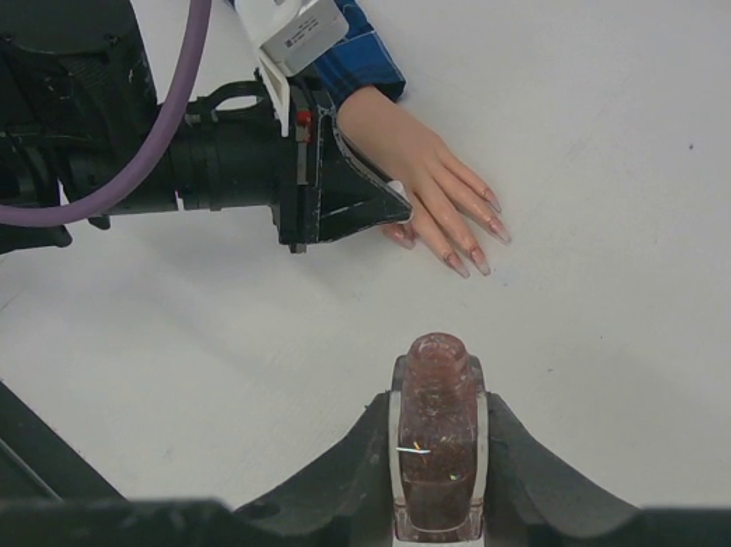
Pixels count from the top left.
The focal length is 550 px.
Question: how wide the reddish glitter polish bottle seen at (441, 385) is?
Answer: Approx. 0.016 m

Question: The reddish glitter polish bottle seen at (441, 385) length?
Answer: Approx. 0.046 m

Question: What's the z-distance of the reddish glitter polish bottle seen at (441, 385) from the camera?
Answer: Approx. 0.117 m

